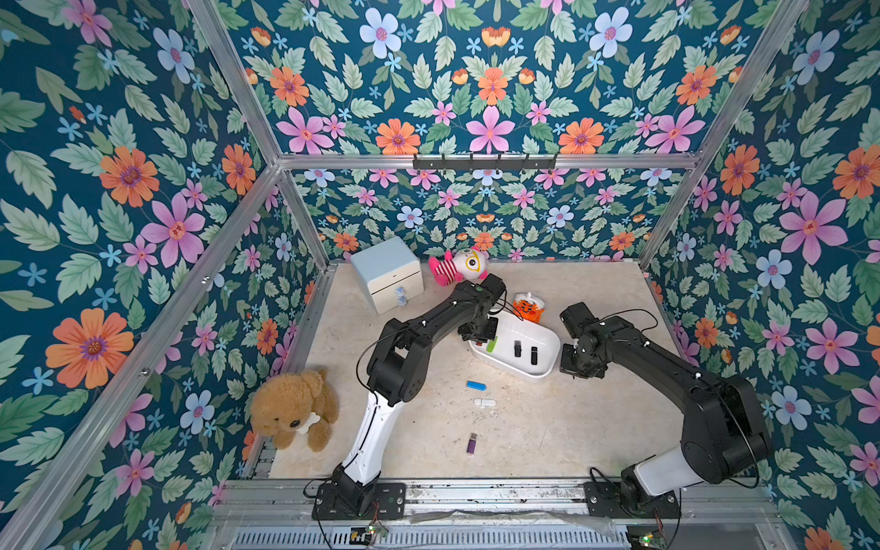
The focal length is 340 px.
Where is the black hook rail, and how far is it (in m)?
(471, 164), 0.941 m
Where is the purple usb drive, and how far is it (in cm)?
(470, 447), 82.8 cm
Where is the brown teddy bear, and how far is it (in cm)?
(283, 406), 69.9 cm
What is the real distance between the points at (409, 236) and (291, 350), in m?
0.535
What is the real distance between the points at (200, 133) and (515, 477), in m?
1.040
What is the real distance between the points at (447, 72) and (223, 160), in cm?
56.5
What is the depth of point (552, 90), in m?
0.820
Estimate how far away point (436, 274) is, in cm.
113.4
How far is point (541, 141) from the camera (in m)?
0.930
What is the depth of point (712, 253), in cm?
93.6
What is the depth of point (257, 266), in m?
0.913
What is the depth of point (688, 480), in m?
0.529
